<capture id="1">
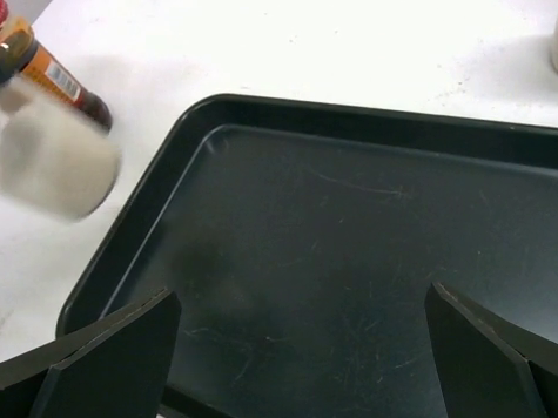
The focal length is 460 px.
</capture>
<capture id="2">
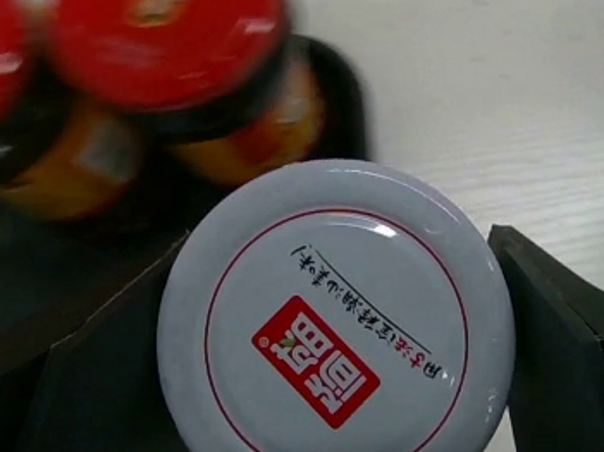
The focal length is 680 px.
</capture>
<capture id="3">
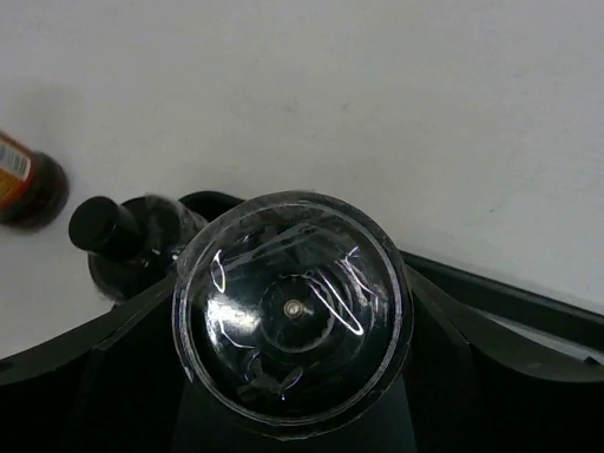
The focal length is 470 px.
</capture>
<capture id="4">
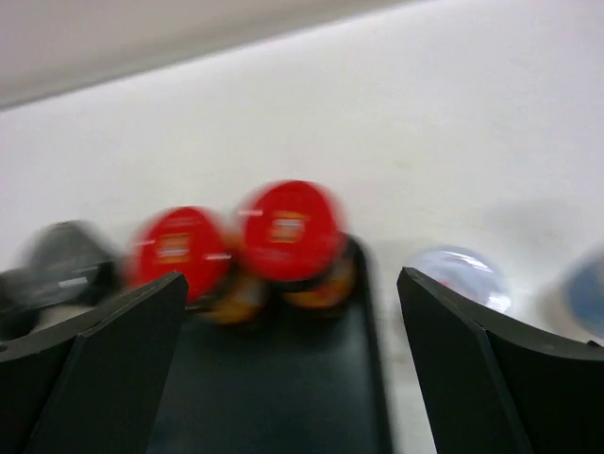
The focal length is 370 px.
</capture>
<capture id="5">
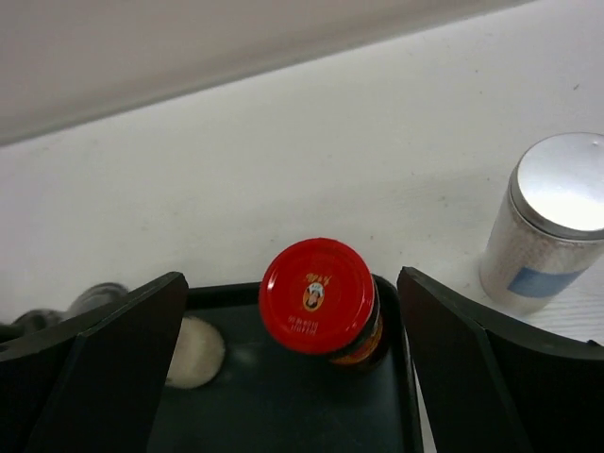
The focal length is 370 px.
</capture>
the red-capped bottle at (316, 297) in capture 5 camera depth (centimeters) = 20.6
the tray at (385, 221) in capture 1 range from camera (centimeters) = 30.8
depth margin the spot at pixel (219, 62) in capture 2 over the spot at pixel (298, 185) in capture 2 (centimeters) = 5.7
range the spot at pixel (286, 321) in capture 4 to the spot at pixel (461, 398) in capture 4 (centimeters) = 25.6
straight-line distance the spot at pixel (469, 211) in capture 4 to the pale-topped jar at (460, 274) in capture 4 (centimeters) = 13.5
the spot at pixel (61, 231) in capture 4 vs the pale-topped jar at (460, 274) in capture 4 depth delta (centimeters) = 3.5
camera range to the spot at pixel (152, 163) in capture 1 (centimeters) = 38.9
